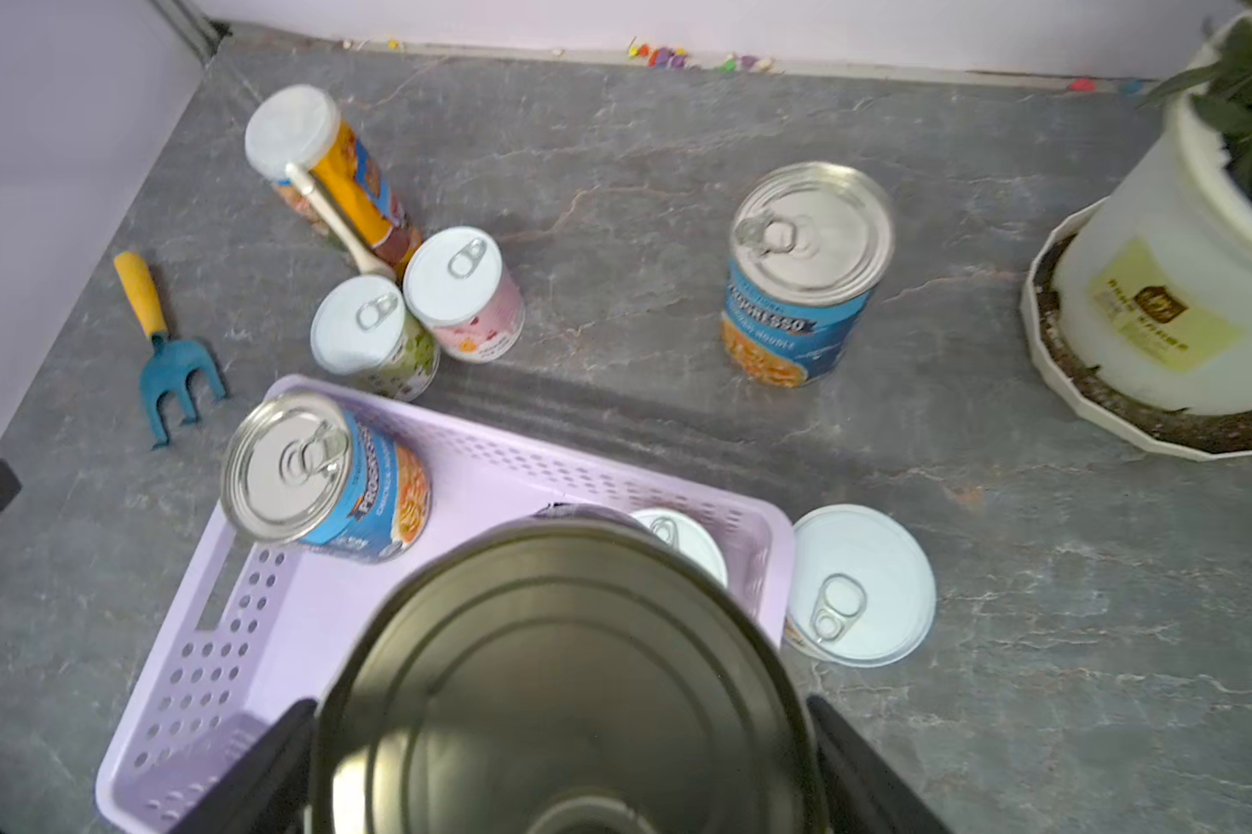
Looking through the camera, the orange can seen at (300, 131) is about 37.3 centimetres away.
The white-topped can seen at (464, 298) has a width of 7.0 centimetres.
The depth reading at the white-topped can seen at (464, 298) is 40.4 centimetres.
